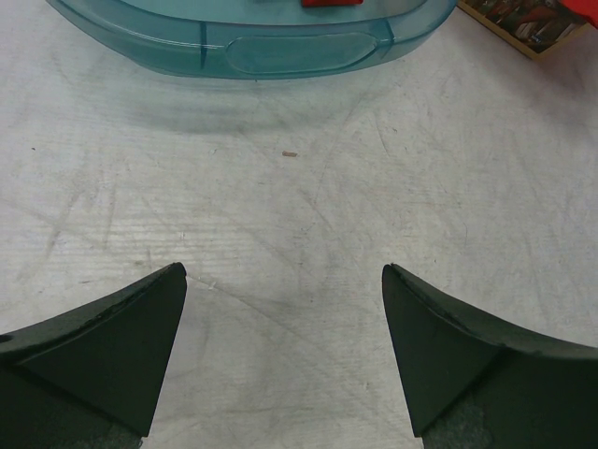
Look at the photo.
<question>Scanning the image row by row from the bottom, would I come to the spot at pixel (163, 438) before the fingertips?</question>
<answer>Yes.</answer>
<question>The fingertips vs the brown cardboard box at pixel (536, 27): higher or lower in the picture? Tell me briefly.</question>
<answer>The fingertips are lower in the picture.</answer>
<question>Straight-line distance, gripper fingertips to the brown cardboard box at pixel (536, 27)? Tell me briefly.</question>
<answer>Roughly 33.1 cm.</answer>
